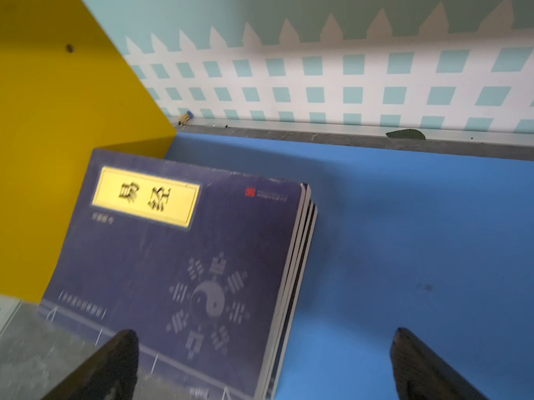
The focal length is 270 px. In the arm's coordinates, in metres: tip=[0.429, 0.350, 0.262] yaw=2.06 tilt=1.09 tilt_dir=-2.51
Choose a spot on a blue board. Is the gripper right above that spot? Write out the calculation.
Blue board: at (496, 255)
Spot straight below the gripper: (303, 368)
Error right in the image ≈ 0.135 m
Error up in the image ≈ 0.056 m
Image right, in the arm's axes = (cos(yaw), sin(yaw)) = (cos(2.06), sin(2.06)) = (-0.470, 0.883)
Image up, in the arm's axes = (-sin(yaw), cos(yaw)) = (-0.883, -0.470)
Move = error right × image right + error up × image up = 0.135 × (-0.470, 0.883) + 0.056 × (-0.883, -0.470) = (-0.113, 0.093) m
New position = tip + move = (0.429, 0.350) + (-0.113, 0.093) = (0.316, 0.443) m
Length of the move = √((-0.113)² + 0.093²) = 0.146 m
Lined up (within 0.02 m)? 0.146 ≥ 0.02, so no
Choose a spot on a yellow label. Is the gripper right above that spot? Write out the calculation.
Yellow label: at (161, 199)
Spot straight below the gripper: (303, 368)
Error right in the image ≈ -0.092 m
Error up in the image ≈ 0.103 m
Image right, in the arm's axes = (cos(yaw), sin(yaw)) = (cos(2.06), sin(2.06)) = (-0.470, 0.883)
Image up, in the arm's axes = (-sin(yaw), cos(yaw)) = (-0.883, -0.470)
Move = error right × image right + error up × image up = -0.092 × (-0.470, 0.883) + 0.103 × (-0.883, -0.470) = (-0.048, -0.130) m
New position = tip + move = (0.429, 0.350) + (-0.048, -0.130) = (0.381, 0.220) m
Length of the move = √((-0.048)² + (-0.130)²) = 0.139 m
Lined up (within 0.02 m)? 0.139 ≥ 0.02, so no
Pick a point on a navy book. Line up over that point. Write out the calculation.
Navy book: at (182, 260)
Spot straight below the gripper: (303, 368)
Error right in the image ≈ -0.074 m
Error up in the image ≈ 0.060 m
Image right, in the arm's axes = (cos(yaw), sin(yaw)) = (cos(2.06), sin(2.06)) = (-0.470, 0.883)
Image up, in the arm's axes = (-sin(yaw), cos(yaw)) = (-0.883, -0.470)
Move = error right × image right + error up × image up = -0.074 × (-0.470, 0.883) + 0.060 × (-0.883, -0.470) = (-0.018, -0.094) m
New position = tip + move = (0.429, 0.350) + (-0.018, -0.094) = (0.411, 0.256) m
Length of the move = √((-0.018)² + (-0.094)²) = 0.096 m
Lined up before moving (within 0.02 m)? 0.096 ≥ 0.02, so no
